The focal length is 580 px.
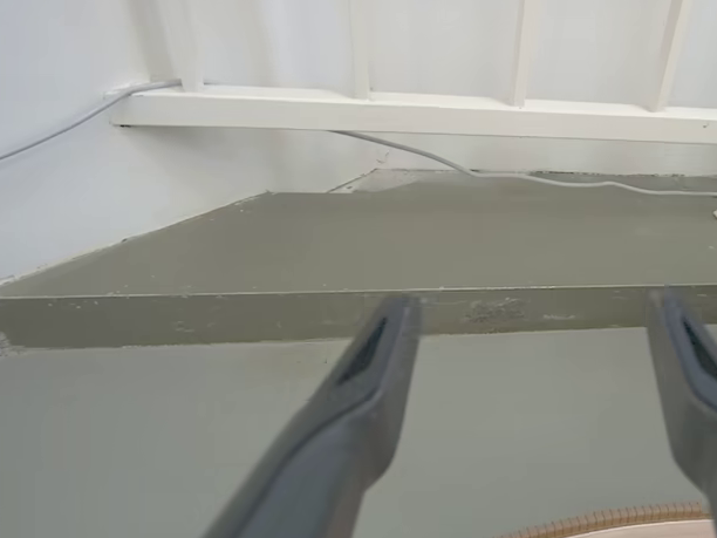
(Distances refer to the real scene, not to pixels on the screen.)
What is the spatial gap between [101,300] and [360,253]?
0.297 metres

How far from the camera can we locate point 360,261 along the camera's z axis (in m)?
0.771

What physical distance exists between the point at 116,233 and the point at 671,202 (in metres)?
0.813

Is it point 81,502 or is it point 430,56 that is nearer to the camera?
point 81,502

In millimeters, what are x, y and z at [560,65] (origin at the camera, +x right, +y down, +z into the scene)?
(331, -345, 917)

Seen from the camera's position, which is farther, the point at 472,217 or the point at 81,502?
the point at 472,217

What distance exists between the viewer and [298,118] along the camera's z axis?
0.735m

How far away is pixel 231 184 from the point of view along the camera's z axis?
895mm

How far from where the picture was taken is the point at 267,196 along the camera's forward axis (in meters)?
0.926

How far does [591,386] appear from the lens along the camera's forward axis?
65.7cm

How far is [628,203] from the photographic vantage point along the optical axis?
2.863 ft

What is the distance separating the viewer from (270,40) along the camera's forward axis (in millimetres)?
824

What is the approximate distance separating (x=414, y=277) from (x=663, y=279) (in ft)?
1.096

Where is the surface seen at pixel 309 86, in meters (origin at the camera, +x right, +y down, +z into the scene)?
(-0.068, -0.270, 0.896)

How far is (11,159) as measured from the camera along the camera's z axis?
69.9 centimetres

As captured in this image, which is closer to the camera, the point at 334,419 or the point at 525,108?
the point at 334,419

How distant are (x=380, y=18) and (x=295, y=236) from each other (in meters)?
0.356

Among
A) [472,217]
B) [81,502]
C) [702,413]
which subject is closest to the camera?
[702,413]

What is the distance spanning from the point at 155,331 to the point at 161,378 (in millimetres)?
62

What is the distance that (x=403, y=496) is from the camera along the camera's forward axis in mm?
571

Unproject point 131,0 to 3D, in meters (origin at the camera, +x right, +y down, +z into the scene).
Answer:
(-0.240, -0.291, 0.698)

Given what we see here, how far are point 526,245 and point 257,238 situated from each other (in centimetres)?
36.6

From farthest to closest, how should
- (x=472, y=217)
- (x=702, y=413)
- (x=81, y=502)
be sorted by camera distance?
(x=472, y=217), (x=81, y=502), (x=702, y=413)
